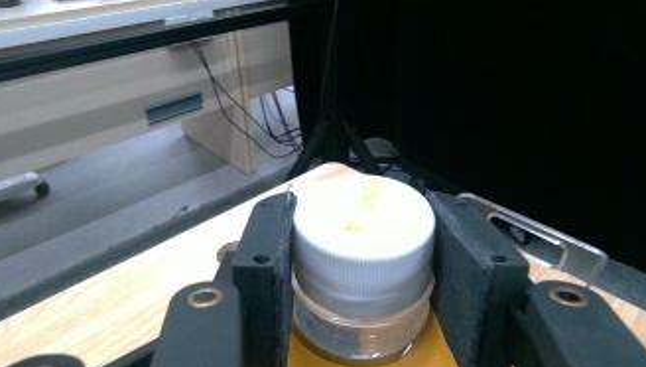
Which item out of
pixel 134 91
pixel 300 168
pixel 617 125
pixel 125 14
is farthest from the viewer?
pixel 300 168

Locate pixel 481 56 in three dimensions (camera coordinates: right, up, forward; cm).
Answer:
(48.6, 38.8, 133.4)

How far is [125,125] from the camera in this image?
143.6cm

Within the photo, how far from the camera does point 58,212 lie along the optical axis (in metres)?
1.652

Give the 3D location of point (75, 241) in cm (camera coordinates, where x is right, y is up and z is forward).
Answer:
(-88.4, -20.8, 149.8)

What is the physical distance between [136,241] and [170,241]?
41.79 inches

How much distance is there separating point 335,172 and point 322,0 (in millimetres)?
860

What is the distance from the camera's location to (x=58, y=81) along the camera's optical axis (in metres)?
1.251

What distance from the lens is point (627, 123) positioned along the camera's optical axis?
112.9 cm

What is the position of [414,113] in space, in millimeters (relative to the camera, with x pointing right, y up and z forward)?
(341, 259, 1616)

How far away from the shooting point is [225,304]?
65 mm

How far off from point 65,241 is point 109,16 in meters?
0.797

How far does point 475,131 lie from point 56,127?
1339 mm

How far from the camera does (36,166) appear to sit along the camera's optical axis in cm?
129.7

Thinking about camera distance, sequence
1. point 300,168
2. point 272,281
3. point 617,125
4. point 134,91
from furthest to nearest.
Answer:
1. point 300,168
2. point 134,91
3. point 617,125
4. point 272,281

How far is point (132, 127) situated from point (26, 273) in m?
0.591

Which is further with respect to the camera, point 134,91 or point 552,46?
point 134,91

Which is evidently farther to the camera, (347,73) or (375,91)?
(375,91)

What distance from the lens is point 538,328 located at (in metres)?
0.063

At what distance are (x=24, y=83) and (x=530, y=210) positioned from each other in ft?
5.237

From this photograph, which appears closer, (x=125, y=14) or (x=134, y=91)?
(x=125, y=14)

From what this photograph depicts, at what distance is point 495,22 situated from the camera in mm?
1266

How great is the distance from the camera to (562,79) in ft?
3.931
